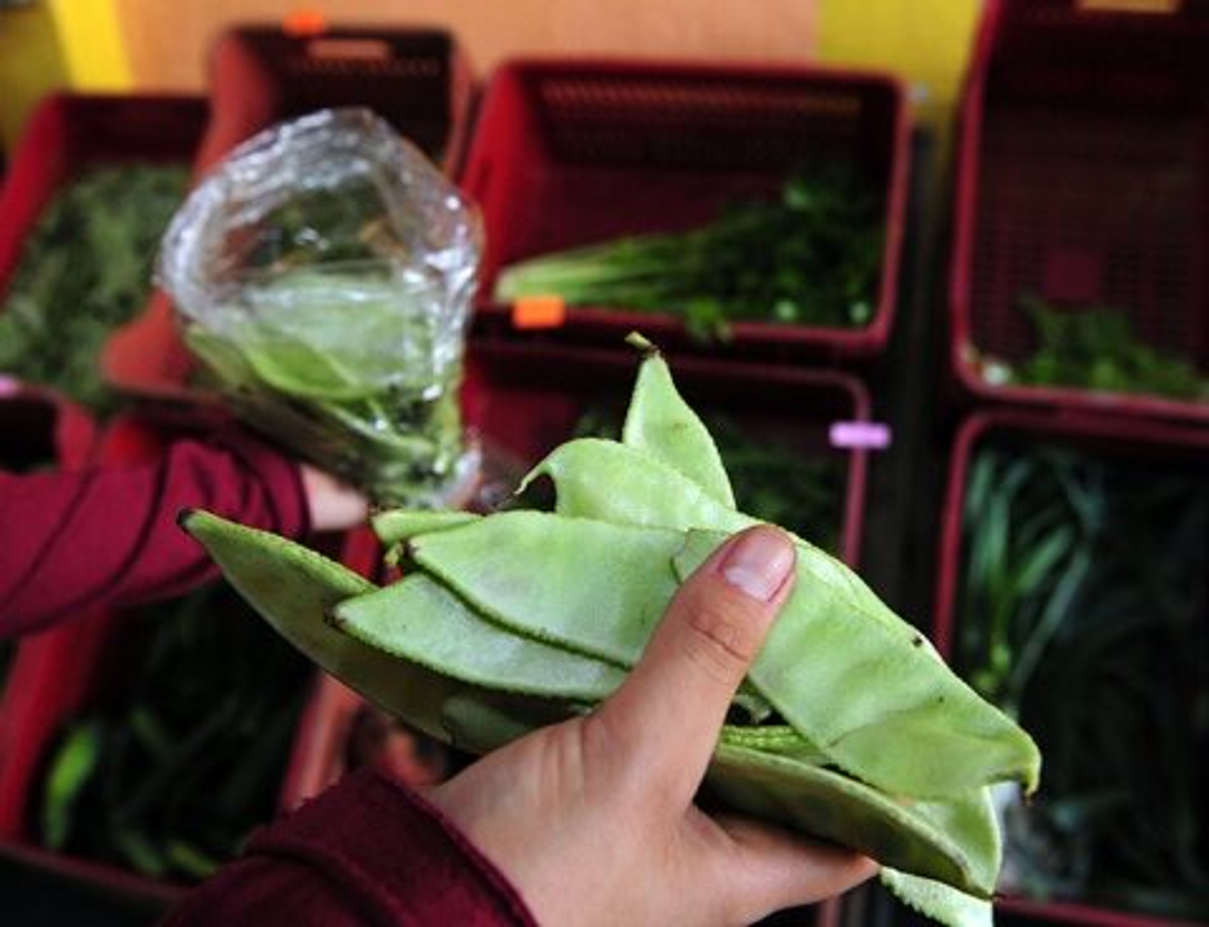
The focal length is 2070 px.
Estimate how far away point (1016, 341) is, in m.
1.428
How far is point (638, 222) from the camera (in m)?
1.500
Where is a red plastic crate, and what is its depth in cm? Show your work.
Position in the image: (550, 411)
Opposite edges: (288, 784), (847, 376)
Span in pixels = sqrt((847 - 288)^2 + (784 - 376)^2) = 692 px
Real span ≈ 46.7 cm
Depth = focal length * real span / span in pixels = 2070 * 46.7 / 692 = 139.7 cm
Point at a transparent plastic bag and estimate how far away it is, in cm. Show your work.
Position in the image: (336, 301)
Opposite edges: (270, 129), (416, 502)
Span in pixels = sqrt((416 - 270)^2 + (502 - 129)^2) = 401 px
Real span ≈ 22.3 cm
Depth = focal length * real span / span in pixels = 2070 * 22.3 / 401 = 115.1 cm
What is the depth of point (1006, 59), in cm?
143.9
